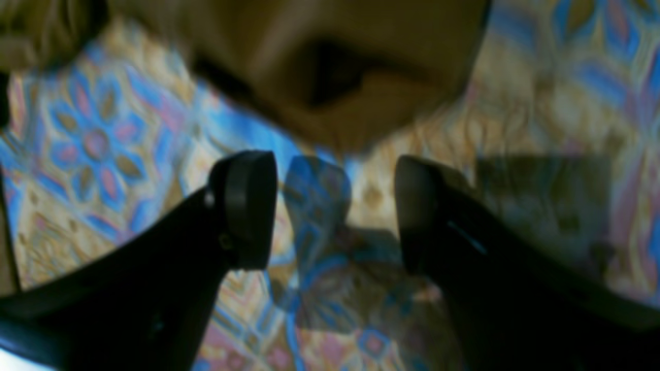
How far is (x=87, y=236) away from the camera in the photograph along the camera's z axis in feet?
0.535

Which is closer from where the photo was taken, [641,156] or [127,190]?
[641,156]

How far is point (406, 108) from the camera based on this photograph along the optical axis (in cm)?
11.1

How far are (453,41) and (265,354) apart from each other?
0.171 metres

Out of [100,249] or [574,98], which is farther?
[100,249]

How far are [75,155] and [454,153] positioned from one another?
201mm

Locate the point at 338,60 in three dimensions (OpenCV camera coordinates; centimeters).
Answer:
(0.4, -4.8, 10.9)

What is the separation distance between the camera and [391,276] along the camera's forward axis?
13.1 cm

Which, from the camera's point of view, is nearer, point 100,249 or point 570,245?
point 570,245

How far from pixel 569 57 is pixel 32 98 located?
0.885 ft

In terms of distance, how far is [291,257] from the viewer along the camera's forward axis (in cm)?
13.9

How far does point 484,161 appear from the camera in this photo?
0.118 meters

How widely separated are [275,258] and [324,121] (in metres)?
0.073

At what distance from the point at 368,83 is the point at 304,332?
4.77 inches

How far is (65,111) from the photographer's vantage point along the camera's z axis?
0.512 ft

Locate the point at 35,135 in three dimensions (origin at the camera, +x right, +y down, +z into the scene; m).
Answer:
(-0.173, -0.030, 0.163)

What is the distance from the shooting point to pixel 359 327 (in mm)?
137

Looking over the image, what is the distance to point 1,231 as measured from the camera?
178 mm

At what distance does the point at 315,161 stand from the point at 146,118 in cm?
9.3

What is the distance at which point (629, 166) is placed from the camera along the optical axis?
10.9 cm

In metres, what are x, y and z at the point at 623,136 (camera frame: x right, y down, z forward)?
(0.114, -0.019, 0.108)
